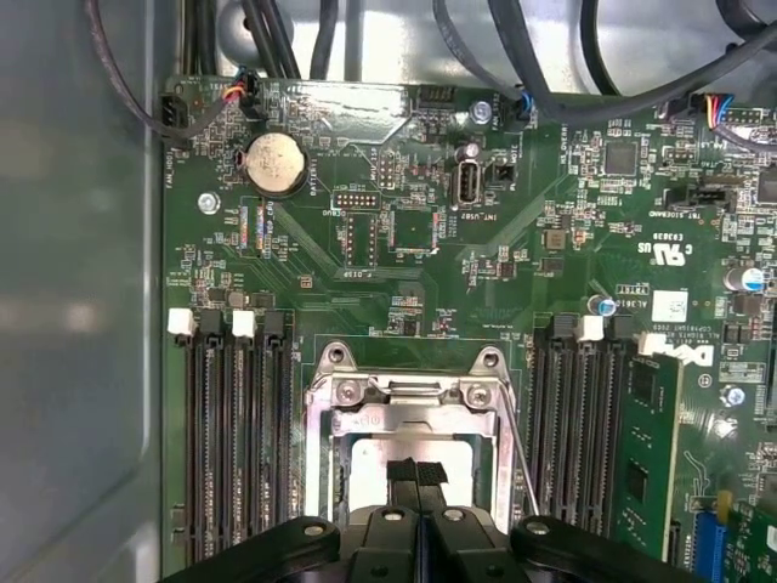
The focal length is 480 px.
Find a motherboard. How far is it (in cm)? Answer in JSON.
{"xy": [395, 258], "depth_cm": 17.6}
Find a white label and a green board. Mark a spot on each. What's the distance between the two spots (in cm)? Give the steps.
White label: pixel (670, 304), depth: about 18.0 cm
Green board: pixel (368, 261), depth: about 17.5 cm
Difference in the image plane: about 11.5 cm
Depth difference = 18.0 - 17.5 = 0.5 cm
Straight-line distance = sqrt(difference in the image plane^2 + depth difference^2) = sqrt(11.5^2 + 0.5^2) = 11.5 cm
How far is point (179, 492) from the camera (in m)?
0.177
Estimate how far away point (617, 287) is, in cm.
17.9
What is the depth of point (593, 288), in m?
0.179
